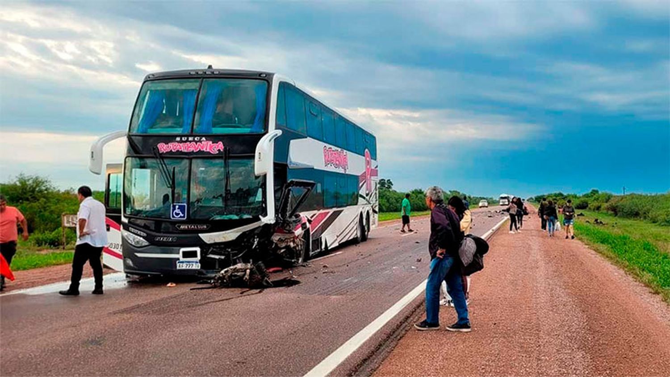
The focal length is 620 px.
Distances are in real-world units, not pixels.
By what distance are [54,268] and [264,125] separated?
686 cm

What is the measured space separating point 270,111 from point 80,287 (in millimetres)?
4808

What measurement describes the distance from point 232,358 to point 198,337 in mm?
1009

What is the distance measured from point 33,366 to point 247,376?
201 cm

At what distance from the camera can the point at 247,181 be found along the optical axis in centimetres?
1194

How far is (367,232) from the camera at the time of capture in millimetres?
25562

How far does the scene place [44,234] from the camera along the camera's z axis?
31.6 metres

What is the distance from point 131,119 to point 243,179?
8.36 ft

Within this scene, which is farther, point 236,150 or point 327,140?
point 327,140

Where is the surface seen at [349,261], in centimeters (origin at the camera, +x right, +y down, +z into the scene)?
(40, 194, 1630)

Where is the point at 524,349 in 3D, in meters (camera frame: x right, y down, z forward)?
(2.08, 1.77, 6.78)

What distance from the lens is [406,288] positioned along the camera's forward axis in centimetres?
1130

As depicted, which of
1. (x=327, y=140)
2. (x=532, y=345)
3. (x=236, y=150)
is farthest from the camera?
(x=327, y=140)

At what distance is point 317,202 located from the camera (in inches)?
664

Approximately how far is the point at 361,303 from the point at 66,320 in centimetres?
420

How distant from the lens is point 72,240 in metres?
30.7

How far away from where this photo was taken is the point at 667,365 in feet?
20.9

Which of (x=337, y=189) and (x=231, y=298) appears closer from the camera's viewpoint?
(x=231, y=298)

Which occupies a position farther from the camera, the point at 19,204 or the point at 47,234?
the point at 19,204

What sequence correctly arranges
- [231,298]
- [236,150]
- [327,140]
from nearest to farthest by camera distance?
[231,298], [236,150], [327,140]

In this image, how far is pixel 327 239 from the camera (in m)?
18.3

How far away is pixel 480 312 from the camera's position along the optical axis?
904 centimetres

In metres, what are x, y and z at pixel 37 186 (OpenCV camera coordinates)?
(-18.29, -0.12, 37.97)
